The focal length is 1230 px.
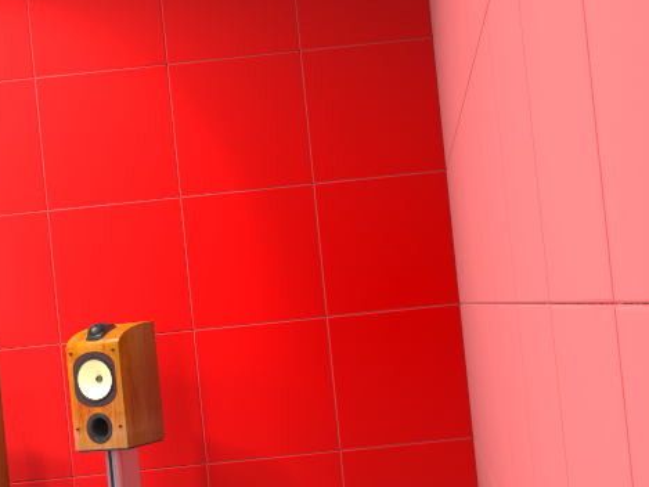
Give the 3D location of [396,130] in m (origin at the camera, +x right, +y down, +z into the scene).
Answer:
(0.27, -0.42, 4.59)

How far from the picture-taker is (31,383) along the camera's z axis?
464 cm

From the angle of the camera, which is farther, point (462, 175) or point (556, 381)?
point (462, 175)

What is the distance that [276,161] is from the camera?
4611 mm

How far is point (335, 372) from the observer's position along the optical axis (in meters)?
4.56

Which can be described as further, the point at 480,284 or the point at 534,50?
the point at 480,284

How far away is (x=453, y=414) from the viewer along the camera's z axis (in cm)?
452

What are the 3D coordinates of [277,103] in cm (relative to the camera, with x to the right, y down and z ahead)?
(-17, -52, 462)

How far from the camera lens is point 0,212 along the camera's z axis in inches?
184

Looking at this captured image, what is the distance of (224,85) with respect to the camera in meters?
4.64

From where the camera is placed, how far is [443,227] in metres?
4.56

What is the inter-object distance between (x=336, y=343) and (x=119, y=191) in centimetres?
99

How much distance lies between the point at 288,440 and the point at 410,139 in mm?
1212

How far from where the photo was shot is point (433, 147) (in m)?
4.57

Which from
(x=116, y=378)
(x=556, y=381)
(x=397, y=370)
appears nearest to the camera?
(x=556, y=381)

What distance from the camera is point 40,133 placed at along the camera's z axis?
4.68 meters

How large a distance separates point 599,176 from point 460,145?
92.3 inches

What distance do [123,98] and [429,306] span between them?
138 centimetres

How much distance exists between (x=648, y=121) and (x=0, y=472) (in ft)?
12.4

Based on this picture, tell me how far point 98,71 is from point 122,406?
53.5 inches

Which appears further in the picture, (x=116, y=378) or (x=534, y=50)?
(x=116, y=378)

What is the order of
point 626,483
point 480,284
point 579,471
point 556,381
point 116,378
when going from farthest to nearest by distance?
1. point 116,378
2. point 480,284
3. point 556,381
4. point 579,471
5. point 626,483

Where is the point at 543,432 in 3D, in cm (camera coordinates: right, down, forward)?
(33, 28, 180)
